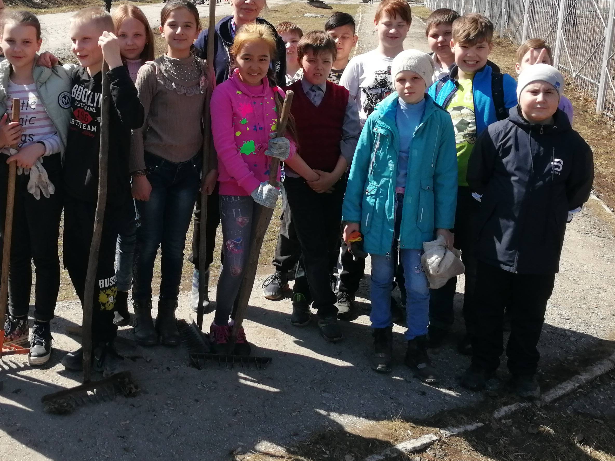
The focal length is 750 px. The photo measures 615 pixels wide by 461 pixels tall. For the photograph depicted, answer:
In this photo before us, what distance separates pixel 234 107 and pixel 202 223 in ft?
2.45

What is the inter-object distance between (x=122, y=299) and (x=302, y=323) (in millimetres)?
1129

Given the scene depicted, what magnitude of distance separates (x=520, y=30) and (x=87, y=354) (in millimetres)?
17120

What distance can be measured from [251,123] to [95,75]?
837 millimetres

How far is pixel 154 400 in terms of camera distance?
373 cm

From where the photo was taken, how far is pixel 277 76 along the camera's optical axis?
420cm

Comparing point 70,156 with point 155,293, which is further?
point 155,293

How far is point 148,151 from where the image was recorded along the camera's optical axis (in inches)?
155

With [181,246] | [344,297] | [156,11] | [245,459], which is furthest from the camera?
[156,11]

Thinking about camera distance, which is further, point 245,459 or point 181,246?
point 181,246

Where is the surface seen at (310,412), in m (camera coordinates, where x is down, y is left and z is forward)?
(0.90, -0.01, 3.84)

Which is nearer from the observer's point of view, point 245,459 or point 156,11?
point 245,459

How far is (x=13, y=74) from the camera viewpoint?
11.9 ft

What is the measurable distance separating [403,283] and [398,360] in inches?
19.7

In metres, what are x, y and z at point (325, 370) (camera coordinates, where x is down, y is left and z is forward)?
(0.77, -0.09, 4.25)

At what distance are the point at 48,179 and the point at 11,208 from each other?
236 millimetres

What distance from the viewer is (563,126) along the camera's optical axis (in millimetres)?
3917

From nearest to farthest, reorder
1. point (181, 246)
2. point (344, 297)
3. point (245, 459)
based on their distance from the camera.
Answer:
point (245, 459) < point (181, 246) < point (344, 297)

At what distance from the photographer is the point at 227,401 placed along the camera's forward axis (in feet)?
12.5

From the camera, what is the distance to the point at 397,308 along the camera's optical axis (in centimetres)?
492

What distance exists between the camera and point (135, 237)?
4.16 m

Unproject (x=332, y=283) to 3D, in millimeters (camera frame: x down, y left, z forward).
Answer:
(346, -159, 5047)

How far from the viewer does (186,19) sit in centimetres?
373
